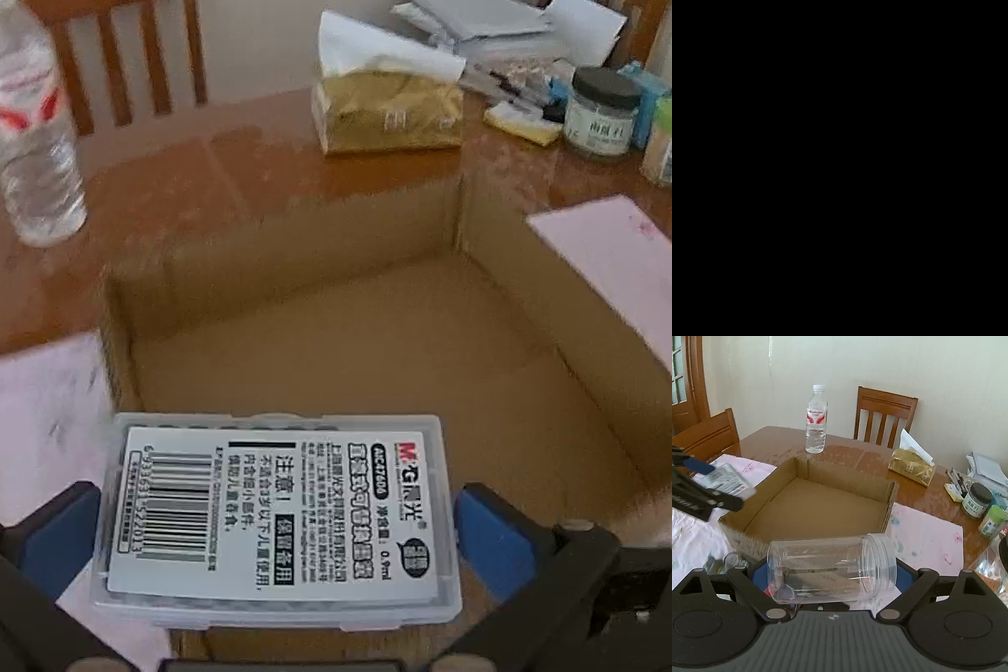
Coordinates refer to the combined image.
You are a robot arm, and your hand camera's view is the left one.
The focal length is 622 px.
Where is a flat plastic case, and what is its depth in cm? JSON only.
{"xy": [279, 509], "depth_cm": 14.0}
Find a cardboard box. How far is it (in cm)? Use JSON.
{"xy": [578, 302], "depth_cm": 31.8}
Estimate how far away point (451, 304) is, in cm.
39.2
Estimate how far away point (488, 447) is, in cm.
31.4
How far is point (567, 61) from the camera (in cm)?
110.8
